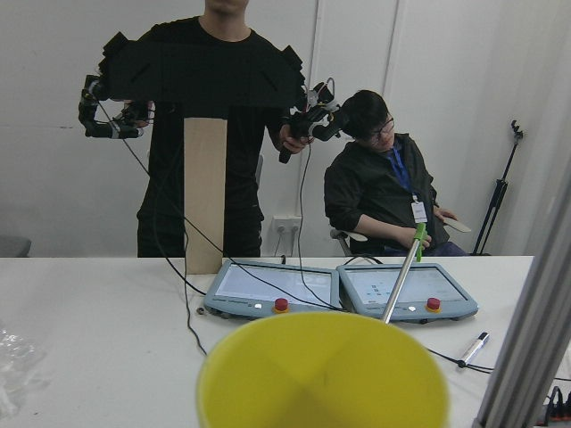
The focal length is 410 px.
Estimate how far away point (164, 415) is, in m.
0.66
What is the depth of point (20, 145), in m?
2.04
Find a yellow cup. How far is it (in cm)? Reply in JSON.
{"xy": [308, 369], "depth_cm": 15.1}
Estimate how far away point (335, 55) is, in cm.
216.8
